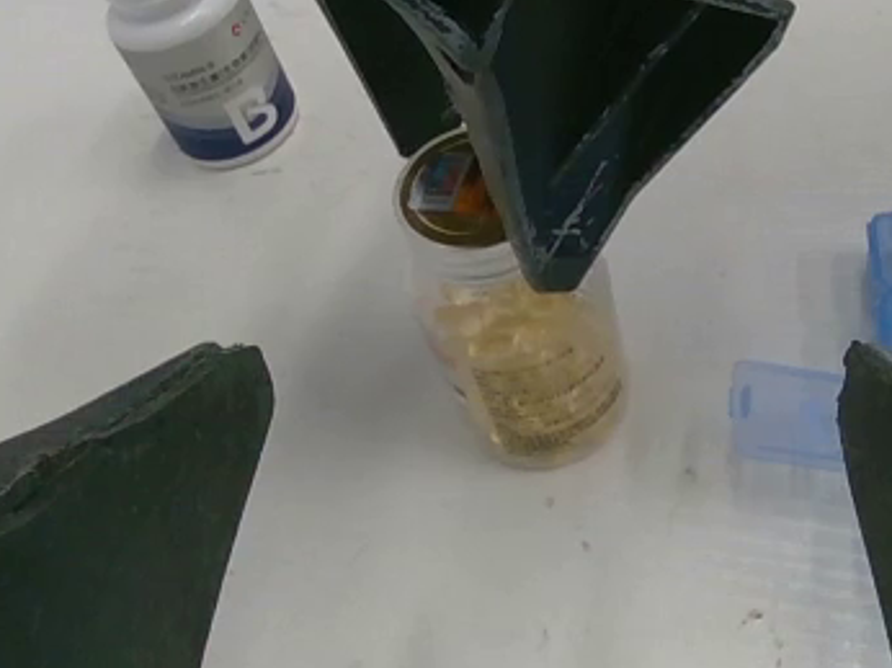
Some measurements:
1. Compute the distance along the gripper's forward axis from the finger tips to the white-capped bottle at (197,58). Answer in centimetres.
~19.6 cm
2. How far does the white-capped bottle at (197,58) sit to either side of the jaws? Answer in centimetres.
left by 12.5 cm
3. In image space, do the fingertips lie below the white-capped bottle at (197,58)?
yes
